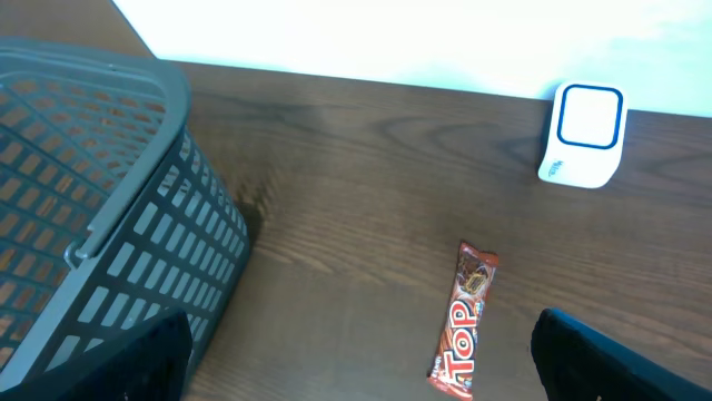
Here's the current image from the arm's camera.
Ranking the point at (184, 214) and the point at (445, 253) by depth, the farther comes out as the point at (445, 253).
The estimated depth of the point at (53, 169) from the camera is 45.5 centimetres.
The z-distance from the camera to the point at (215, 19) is 62.2 centimetres.
